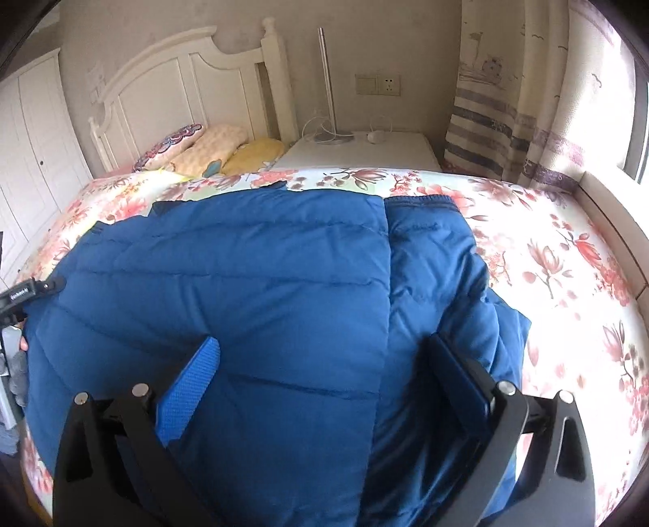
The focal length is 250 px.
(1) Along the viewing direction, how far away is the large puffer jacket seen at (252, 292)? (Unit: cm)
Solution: about 11.8cm
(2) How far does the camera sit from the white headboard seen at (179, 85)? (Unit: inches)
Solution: about 31.5in
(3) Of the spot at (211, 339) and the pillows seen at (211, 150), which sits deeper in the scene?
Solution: the pillows seen at (211, 150)
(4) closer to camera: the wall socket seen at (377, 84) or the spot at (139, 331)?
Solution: the spot at (139, 331)
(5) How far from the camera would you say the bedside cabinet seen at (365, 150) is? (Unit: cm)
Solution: about 73.8cm
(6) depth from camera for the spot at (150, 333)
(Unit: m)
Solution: about 0.110m
